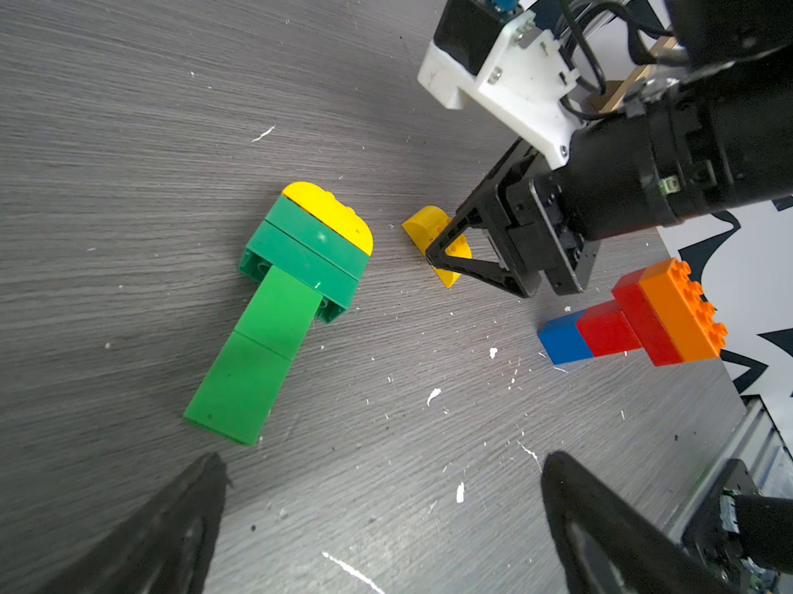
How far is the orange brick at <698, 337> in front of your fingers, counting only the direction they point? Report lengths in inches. 4.9 in
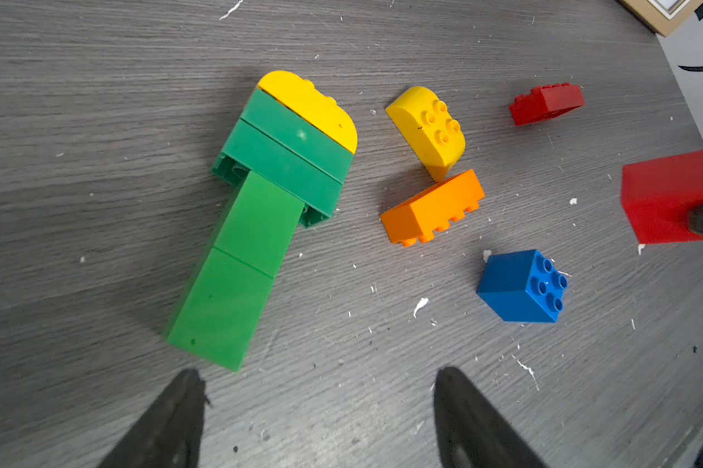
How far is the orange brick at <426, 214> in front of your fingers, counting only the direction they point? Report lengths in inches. 4.9 in
